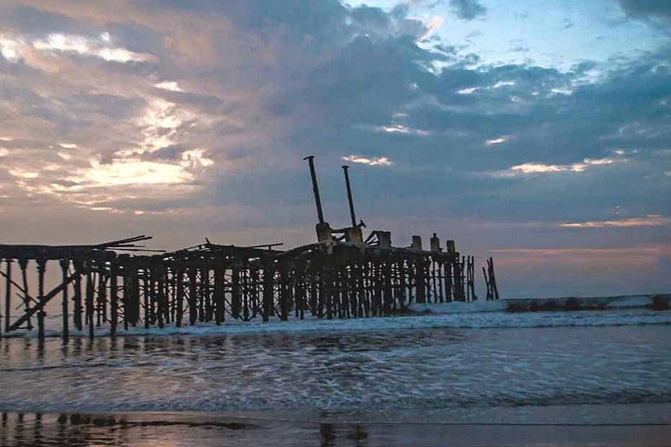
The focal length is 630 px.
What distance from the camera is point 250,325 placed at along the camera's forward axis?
2716 centimetres

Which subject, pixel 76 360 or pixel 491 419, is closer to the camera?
pixel 491 419

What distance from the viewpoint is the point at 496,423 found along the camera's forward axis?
24.6 ft

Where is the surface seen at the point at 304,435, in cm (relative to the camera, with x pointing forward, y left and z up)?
(694, 34, -232)

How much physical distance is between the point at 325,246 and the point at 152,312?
29.3 ft

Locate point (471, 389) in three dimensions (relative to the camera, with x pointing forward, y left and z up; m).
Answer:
(9.94, -2.14, -2.60)

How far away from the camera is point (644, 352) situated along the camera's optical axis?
1452 cm

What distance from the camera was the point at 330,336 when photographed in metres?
21.9

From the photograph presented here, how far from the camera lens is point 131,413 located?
349 inches

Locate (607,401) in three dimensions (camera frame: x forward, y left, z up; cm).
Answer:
(893, -383, -251)

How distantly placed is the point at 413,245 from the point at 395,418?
1113 inches

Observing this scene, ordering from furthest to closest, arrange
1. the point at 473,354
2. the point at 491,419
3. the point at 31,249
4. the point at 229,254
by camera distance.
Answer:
the point at 229,254, the point at 31,249, the point at 473,354, the point at 491,419

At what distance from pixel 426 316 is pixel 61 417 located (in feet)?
80.7

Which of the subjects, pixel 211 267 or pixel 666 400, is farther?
pixel 211 267

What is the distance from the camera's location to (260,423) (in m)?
7.82

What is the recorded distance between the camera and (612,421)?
7.43 m

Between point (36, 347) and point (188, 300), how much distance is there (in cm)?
960

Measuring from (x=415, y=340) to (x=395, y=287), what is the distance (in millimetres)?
16047

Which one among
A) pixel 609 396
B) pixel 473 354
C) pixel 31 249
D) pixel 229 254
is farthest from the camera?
pixel 229 254

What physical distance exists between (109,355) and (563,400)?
470 inches

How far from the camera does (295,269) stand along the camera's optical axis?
94.5 feet

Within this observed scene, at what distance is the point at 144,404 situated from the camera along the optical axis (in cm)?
944

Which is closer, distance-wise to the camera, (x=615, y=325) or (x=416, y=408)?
(x=416, y=408)
